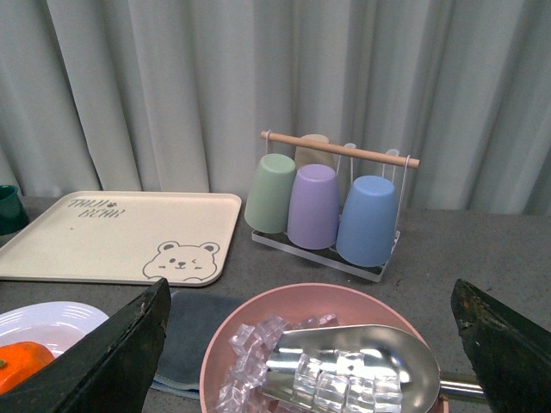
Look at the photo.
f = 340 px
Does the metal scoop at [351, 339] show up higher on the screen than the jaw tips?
No.
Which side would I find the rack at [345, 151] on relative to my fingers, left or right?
Right.
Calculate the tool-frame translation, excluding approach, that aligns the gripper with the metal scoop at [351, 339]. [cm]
6.1 centimetres to the right; 18.9 centimetres down.
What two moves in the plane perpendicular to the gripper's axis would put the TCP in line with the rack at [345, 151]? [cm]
9.4 centimetres to the right; 10.9 centimetres down.
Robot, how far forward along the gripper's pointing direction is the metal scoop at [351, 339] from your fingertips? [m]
Roughly 0.137 metres.
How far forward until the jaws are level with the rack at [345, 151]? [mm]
Roughly 408 millimetres.
